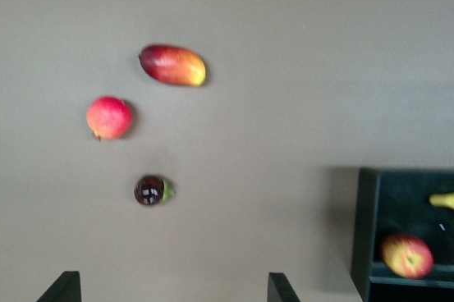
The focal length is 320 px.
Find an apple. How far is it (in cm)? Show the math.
Pixel: (405, 255)
Edge pixels: (397, 274), (416, 237)
Span in the image = √((416 − 397)² + (274 − 237)²) = 42 px
Physical span ≈ 6.9 cm
Depth = focal length × physical span / span in the image = 320 × 6.9 / 42 = 52.6 cm
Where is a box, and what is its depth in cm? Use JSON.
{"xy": [364, 231], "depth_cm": 54.0}
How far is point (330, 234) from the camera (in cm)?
60.7
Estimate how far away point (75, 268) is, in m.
0.69
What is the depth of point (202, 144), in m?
0.62
